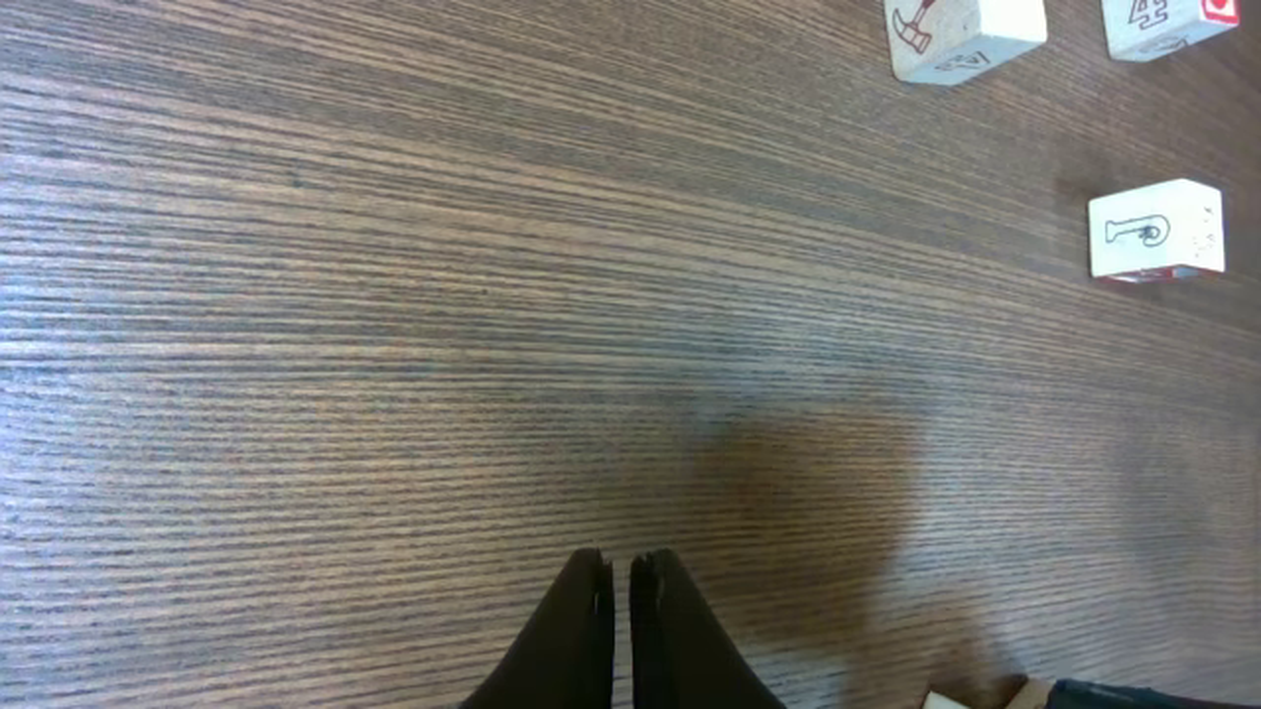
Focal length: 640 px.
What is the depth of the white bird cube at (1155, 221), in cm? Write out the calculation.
True span ≈ 3.4 cm
Endpoints: (1153, 185), (1160, 280)
Apparent span = sqrt((1160 - 1153)^2 + (280 - 185)^2) = 95 px
Depth = focal length * true span / apparent span = 640 * 3.4 / 95 = 22.9 cm
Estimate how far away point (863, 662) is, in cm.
18.0
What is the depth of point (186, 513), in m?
0.111
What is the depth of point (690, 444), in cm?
15.8
